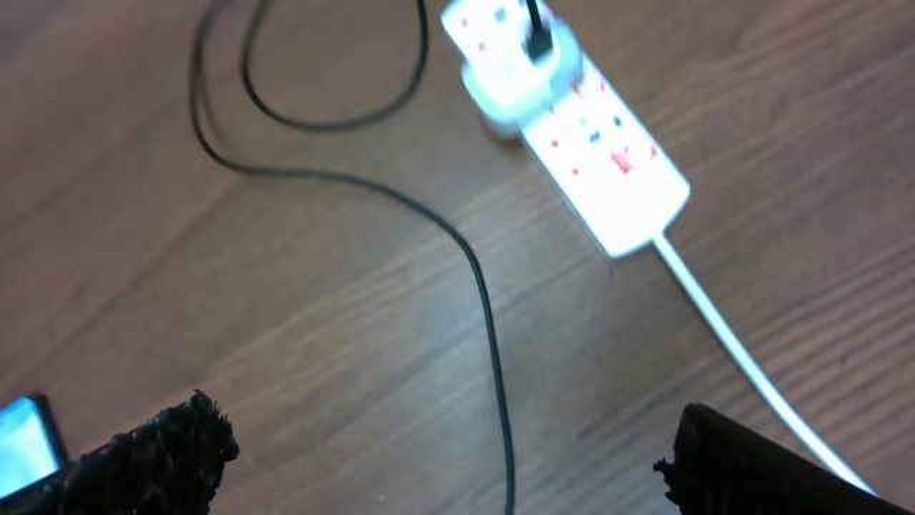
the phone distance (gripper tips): 0.439 metres
